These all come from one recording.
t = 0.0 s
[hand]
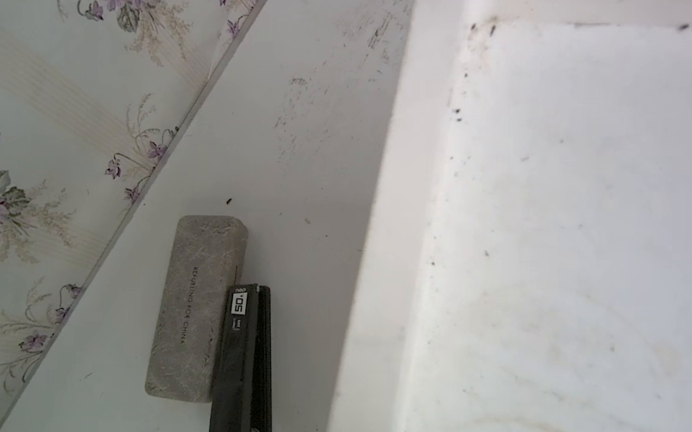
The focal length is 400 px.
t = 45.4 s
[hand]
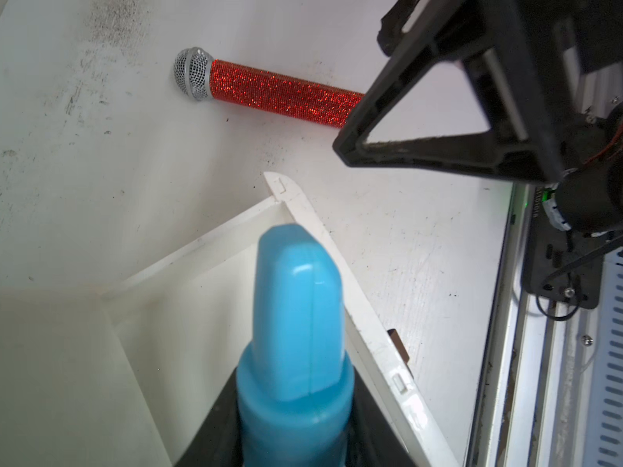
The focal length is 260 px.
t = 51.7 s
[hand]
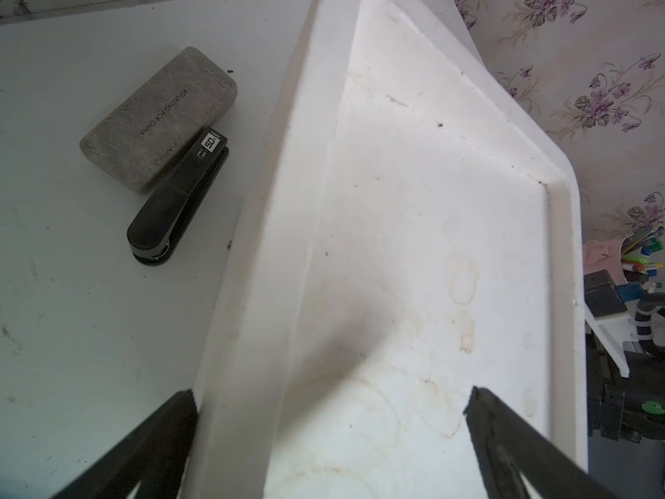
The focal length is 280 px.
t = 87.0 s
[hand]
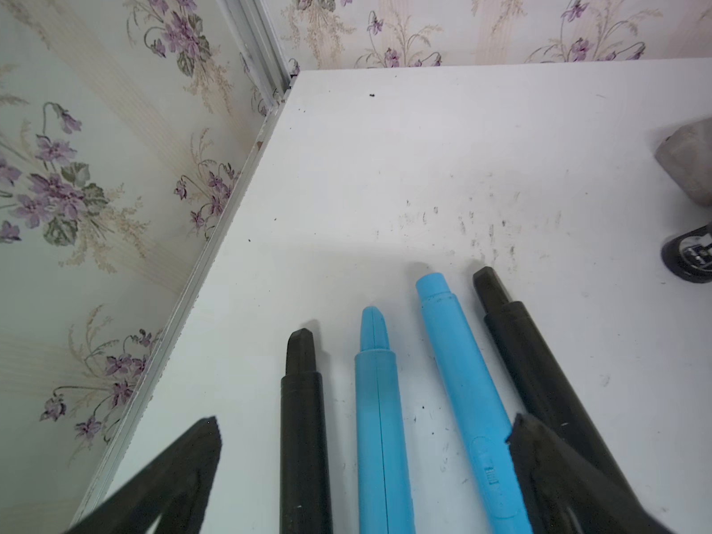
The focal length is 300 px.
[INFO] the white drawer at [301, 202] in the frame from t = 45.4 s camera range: 166 mm
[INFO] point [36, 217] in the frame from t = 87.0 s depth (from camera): 246 mm
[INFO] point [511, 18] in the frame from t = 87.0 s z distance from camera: 351 mm
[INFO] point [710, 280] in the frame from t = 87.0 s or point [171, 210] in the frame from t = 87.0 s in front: Point [710, 280] in the frame from t = 87.0 s
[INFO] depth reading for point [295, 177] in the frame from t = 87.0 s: 355 mm
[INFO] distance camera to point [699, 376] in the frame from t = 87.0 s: 196 mm
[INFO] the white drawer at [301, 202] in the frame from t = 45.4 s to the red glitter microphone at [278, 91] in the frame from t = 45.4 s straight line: 177 mm
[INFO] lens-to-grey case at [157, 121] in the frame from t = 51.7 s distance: 290 mm
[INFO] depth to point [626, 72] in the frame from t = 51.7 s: 485 mm
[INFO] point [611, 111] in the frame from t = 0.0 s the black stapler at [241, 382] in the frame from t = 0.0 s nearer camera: Point [611, 111] in the frame from t = 0.0 s
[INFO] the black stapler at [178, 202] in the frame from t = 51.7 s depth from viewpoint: 269 mm
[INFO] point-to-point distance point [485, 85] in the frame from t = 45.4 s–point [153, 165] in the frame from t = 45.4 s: 341 mm
